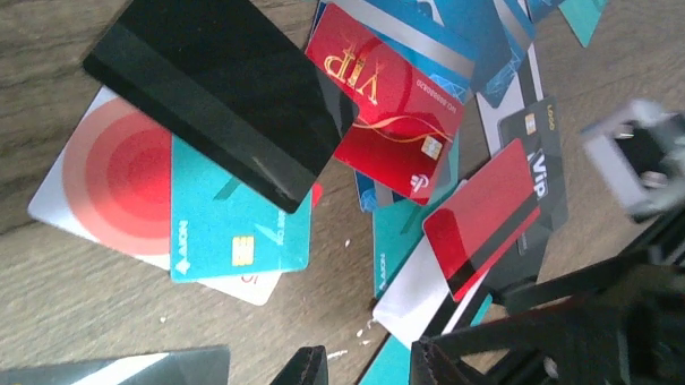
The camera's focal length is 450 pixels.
<question>With the photo rotated by two full turns, is the black VIP card at (534, 123) to the right or left of the teal card at (228, 231)?</question>
<answer>right</answer>
<question>Which half, bottom or top, does the black VIP card at (534, 123) occupy after the frame is given a three-quarter turn clockwise?</question>
<answer>top</answer>
<question>Because of the teal card at (228, 231), which side of the frame is the safe lane, left or right?</question>
<answer>right</answer>
<question>With pixel rows counted downward from the top edge, which has the larger row number, the black VIP card at (534, 123) or the teal card at (228, 231)?</question>
<answer>the teal card</answer>
